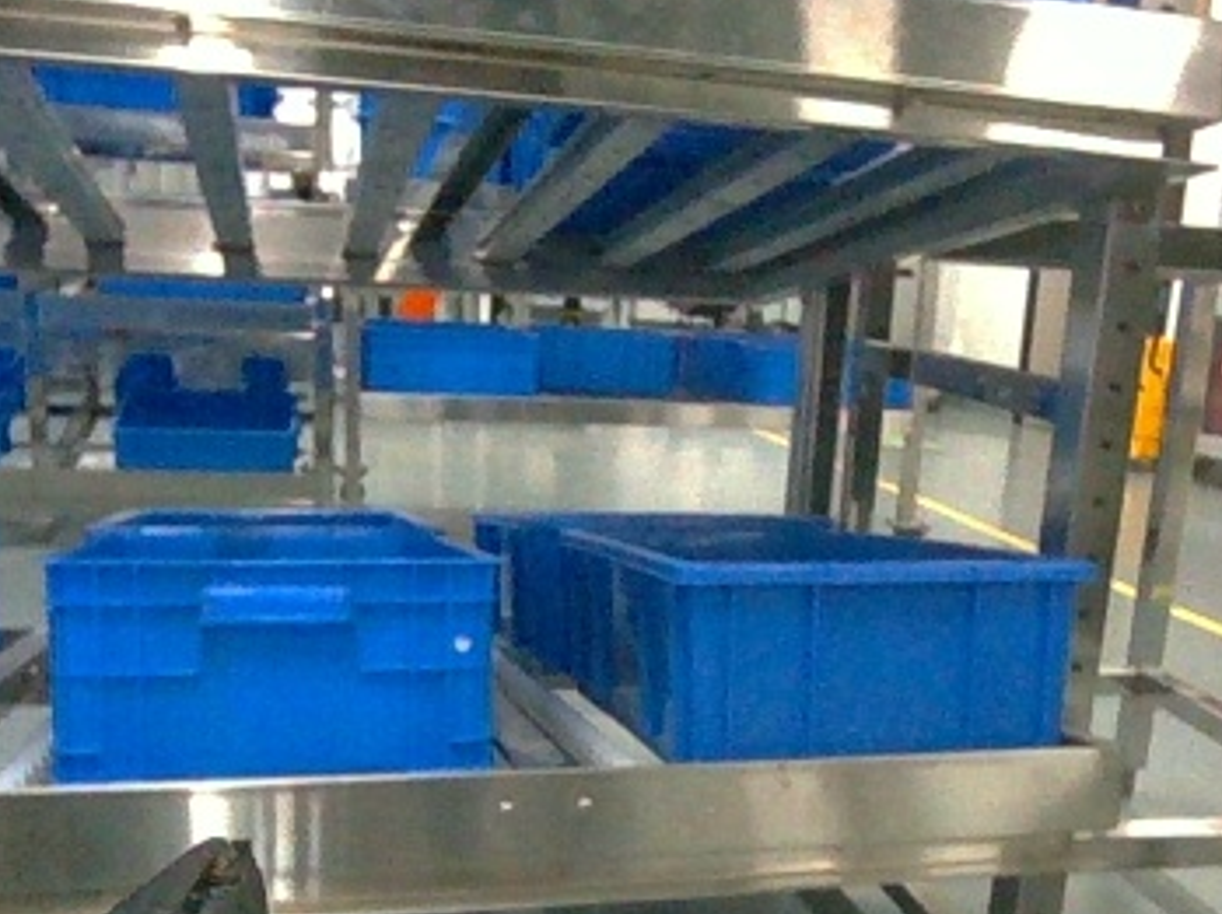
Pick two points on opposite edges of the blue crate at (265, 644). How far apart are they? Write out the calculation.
Real size ≈ 30.2 cm
Opposite edges: (54, 651), (488, 638)
Apparent size = √((488 − 54)² + (651 − 638)²) = 434 px
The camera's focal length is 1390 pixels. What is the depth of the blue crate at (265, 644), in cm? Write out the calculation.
Depth = focal length × real size ÷ apparent size = 1390 × 30.2 ÷ 434 = 96.7 cm
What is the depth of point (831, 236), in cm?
159.2
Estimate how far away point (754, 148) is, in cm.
117.2
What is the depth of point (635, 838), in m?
1.04
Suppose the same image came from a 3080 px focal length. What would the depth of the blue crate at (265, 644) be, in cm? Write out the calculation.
Depth = focal length × real size ÷ apparent size = 3080 × 30.2 ÷ 434 = 214.3 cm
